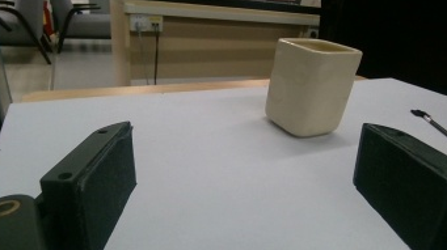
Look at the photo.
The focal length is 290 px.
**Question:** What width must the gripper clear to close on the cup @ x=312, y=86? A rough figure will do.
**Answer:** 10 centimetres

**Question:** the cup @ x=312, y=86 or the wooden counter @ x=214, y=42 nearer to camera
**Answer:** The cup

